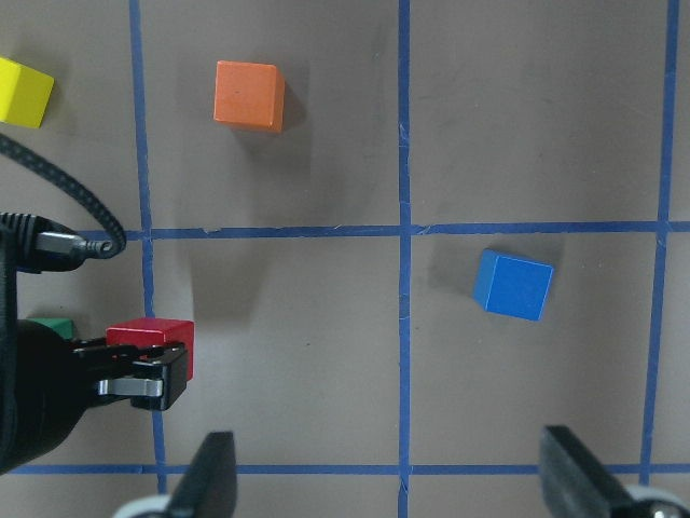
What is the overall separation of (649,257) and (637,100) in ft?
0.470

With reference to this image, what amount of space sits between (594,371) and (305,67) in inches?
15.57

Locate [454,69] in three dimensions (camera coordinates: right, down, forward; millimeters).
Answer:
(96, -170, 451)

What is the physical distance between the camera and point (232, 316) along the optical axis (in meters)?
0.486

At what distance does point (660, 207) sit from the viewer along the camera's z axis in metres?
0.461

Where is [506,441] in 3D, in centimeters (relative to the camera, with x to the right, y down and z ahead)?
(15.6, 18.0, 49.4)

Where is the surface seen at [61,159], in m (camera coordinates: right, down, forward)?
(-0.269, -0.094, 0.472)

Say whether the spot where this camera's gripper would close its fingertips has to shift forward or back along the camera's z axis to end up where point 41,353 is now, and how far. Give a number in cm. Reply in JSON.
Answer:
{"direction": "forward", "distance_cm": 11.0}

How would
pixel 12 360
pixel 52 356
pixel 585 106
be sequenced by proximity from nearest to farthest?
pixel 12 360
pixel 52 356
pixel 585 106

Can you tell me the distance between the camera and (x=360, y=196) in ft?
1.534

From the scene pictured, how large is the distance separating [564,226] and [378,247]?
6.81 inches

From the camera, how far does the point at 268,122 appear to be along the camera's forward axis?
41.6cm

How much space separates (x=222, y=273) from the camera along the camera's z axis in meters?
0.481

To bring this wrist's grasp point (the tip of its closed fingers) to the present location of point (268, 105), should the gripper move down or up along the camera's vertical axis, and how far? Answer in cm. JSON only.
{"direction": "up", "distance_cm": 18.4}

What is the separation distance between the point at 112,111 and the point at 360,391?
0.353 metres

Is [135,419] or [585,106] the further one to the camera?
[135,419]

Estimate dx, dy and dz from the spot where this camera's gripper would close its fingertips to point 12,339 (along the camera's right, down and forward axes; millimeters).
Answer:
(-175, -18, 84)

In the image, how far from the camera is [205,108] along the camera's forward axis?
46.2cm

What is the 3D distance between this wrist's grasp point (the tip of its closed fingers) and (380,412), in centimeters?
34.7

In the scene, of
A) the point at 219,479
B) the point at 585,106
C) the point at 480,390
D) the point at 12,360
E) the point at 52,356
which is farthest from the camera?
the point at 480,390

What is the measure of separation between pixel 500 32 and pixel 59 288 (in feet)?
1.567

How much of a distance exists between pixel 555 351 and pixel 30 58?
0.564m

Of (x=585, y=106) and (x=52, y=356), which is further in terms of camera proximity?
(x=585, y=106)

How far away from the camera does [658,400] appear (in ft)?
1.589

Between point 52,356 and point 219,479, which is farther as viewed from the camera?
point 52,356

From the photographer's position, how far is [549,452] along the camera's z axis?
13.8 centimetres

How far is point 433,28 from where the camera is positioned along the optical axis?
0.447 meters
